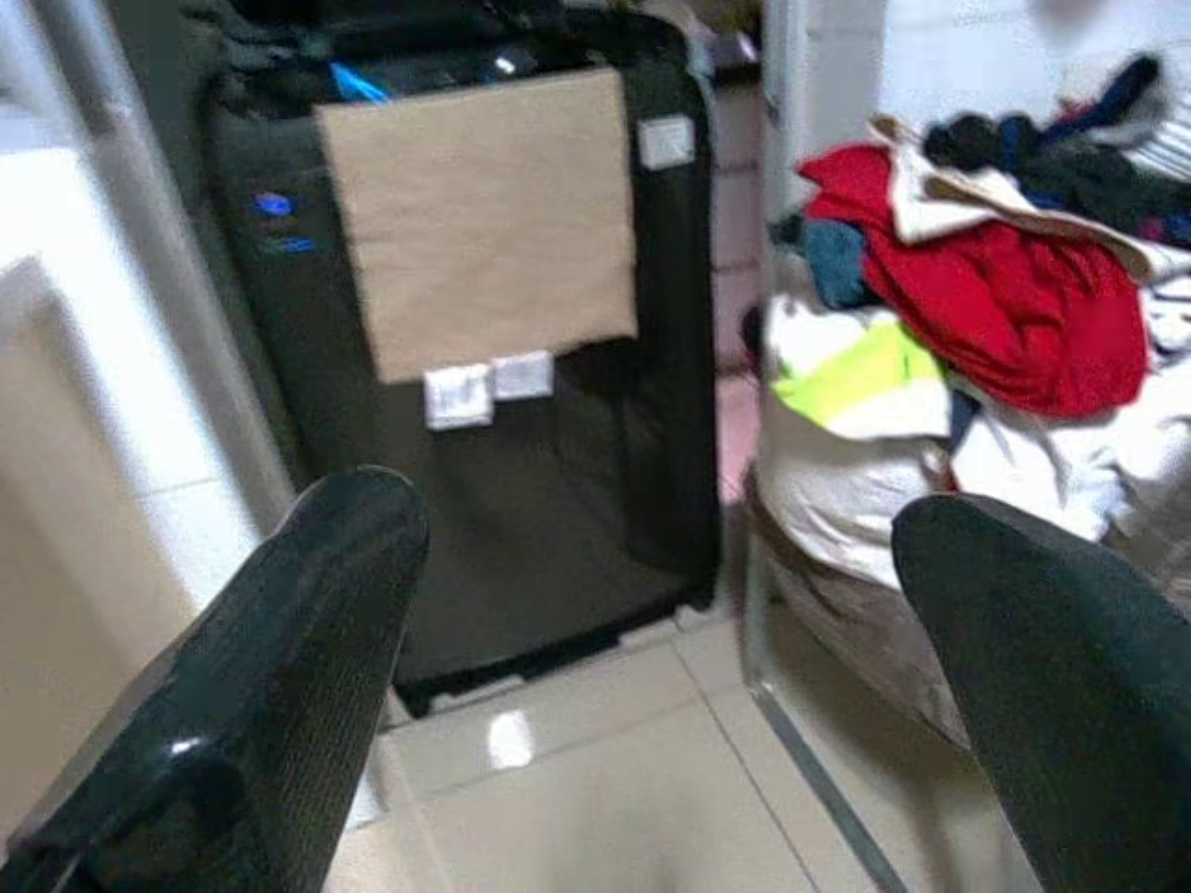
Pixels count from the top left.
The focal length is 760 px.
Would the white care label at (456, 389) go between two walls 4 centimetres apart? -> No
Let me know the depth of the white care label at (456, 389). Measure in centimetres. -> ~84.1 centimetres
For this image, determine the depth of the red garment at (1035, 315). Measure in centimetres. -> ~47.8 centimetres
